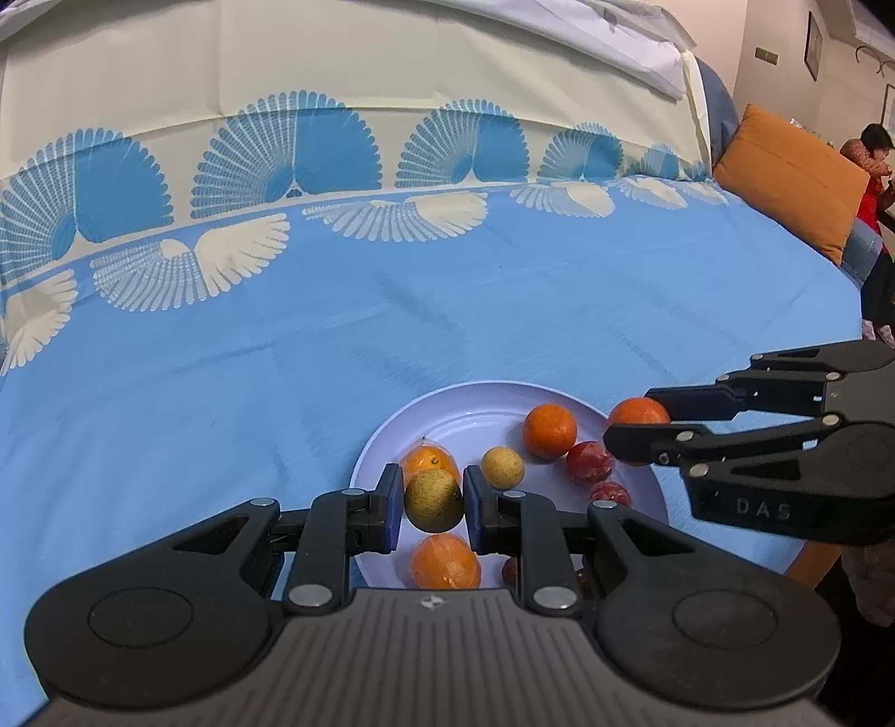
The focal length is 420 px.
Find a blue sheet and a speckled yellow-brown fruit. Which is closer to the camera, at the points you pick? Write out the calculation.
Blue sheet: at (147, 423), depth ≈ 27.2 cm
Speckled yellow-brown fruit: at (433, 498), depth ≈ 13.3 cm
Compare the depths: 13.3 < 27.2
Answer: speckled yellow-brown fruit
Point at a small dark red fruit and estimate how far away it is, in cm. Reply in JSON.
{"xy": [588, 463], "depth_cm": 25.4}
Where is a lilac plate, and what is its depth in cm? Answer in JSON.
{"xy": [470, 418], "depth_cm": 29.5}
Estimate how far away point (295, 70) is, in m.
0.418
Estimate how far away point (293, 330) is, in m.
0.364
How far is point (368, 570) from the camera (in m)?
0.204
